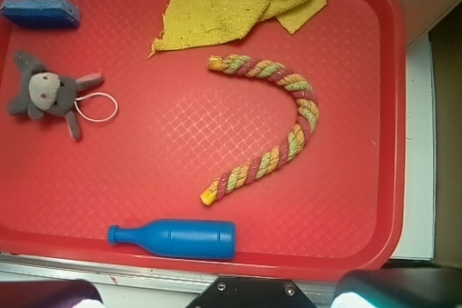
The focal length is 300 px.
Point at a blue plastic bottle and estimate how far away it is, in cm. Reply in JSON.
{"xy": [175, 238], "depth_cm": 25.3}
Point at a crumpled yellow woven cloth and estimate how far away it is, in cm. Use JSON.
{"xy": [238, 9], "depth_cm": 27.1}
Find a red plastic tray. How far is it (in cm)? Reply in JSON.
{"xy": [394, 150], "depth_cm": 26.2}
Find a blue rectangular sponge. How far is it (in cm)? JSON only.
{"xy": [40, 11], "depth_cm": 27.9}
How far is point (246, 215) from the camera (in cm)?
27.6
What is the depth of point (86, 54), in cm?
29.4
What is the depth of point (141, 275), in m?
0.28
